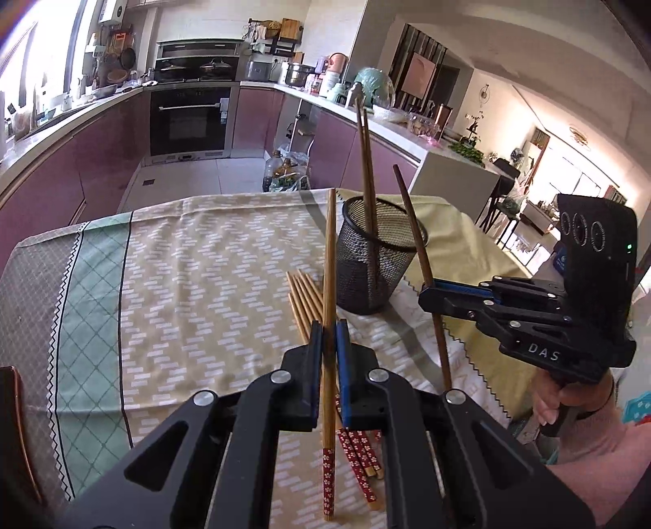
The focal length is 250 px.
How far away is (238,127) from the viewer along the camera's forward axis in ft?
6.615

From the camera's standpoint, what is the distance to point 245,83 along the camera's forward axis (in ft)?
5.622

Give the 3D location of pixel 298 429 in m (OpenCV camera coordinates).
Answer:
(-0.009, 0.052, 0.067)

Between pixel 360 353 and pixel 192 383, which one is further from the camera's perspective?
pixel 192 383

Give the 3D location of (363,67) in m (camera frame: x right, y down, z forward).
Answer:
(0.268, -1.470, 1.440)

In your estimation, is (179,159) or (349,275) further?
(179,159)

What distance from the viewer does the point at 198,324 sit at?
0.206 m

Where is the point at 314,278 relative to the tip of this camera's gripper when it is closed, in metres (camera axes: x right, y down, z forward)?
(-0.014, -0.017, 0.155)

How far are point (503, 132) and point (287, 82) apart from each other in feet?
16.913

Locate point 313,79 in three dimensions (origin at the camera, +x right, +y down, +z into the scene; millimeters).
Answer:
(-104, -1421, 1555)

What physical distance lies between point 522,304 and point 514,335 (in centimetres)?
6.1

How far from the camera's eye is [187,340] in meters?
0.190

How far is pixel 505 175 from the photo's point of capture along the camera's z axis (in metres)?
1.788

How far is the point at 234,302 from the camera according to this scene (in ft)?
0.772

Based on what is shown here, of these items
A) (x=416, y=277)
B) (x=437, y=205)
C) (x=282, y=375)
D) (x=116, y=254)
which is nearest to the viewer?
(x=282, y=375)

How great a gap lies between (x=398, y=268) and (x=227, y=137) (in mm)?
2398

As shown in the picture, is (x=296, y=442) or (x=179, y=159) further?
(x=179, y=159)

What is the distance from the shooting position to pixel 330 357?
4.62 inches

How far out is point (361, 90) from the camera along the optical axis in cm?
119.3

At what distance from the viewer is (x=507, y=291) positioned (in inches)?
5.98

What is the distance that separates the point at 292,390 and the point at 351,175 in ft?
3.671

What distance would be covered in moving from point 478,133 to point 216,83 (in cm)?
473.6

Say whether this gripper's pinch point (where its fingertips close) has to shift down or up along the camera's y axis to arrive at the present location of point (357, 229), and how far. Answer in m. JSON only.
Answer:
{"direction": "up", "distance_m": 0.063}

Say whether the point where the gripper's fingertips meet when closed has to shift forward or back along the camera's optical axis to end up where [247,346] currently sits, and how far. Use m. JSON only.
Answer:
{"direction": "forward", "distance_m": 0.075}

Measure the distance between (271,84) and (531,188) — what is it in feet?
20.949

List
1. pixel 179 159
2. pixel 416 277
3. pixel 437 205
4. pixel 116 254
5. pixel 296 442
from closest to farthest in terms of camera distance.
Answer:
pixel 296 442 → pixel 116 254 → pixel 416 277 → pixel 437 205 → pixel 179 159

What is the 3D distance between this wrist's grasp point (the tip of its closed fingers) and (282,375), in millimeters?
54
